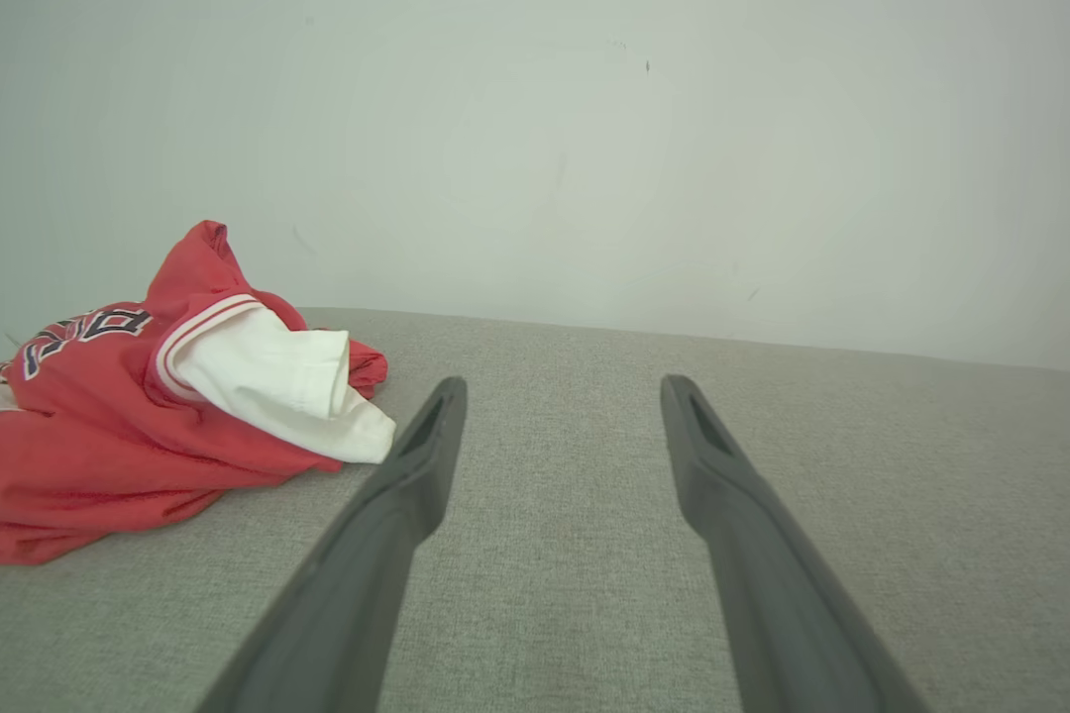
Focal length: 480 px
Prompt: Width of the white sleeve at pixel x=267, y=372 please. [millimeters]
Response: The white sleeve at pixel x=267, y=372: about 57 mm.

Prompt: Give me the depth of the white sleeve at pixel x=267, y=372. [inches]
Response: Close to 9.2 in.

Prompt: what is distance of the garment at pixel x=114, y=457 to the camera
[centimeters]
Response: 21.3 cm from the camera.

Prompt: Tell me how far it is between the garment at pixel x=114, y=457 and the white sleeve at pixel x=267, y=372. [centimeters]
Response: My estimate is 7.6 cm.

